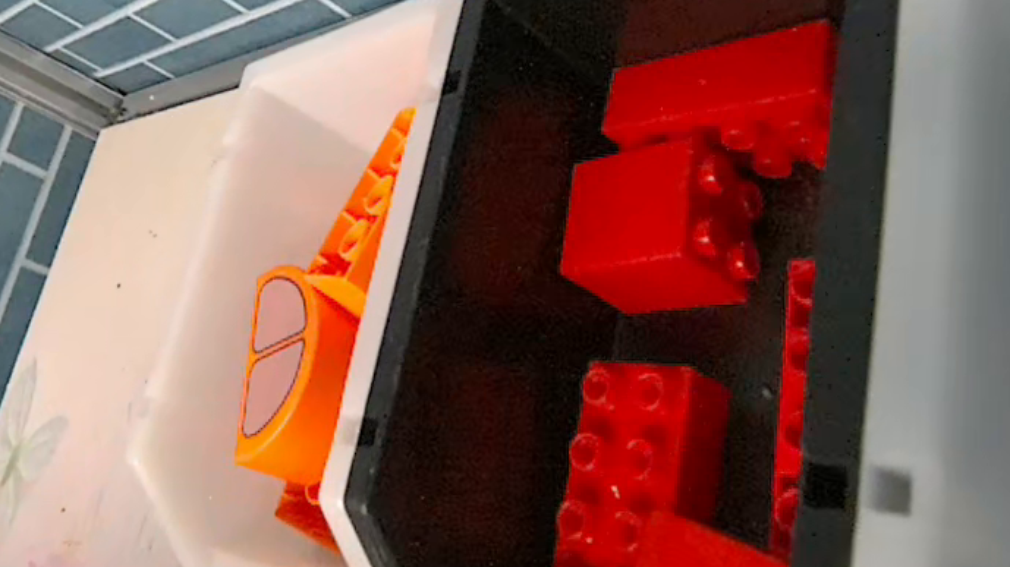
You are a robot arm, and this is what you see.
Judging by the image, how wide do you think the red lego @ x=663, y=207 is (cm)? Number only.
5.0
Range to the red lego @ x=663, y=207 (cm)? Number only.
25.5
